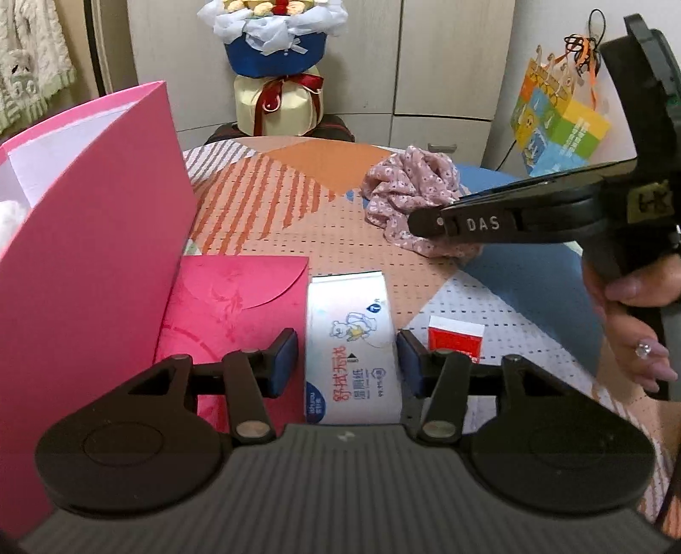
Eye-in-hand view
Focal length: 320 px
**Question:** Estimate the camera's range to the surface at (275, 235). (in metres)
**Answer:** I'd estimate 0.223 metres.

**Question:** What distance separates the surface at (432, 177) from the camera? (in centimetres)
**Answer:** Looks like 21.2 centimetres.

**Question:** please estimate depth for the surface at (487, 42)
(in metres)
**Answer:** The depth is 0.671 metres.

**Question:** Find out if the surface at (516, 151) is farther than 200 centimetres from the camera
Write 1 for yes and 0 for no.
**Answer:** 0

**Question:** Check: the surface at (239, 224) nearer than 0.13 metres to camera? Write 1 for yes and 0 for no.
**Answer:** 0

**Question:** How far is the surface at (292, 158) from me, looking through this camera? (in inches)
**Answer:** It's about 12.2 inches away.

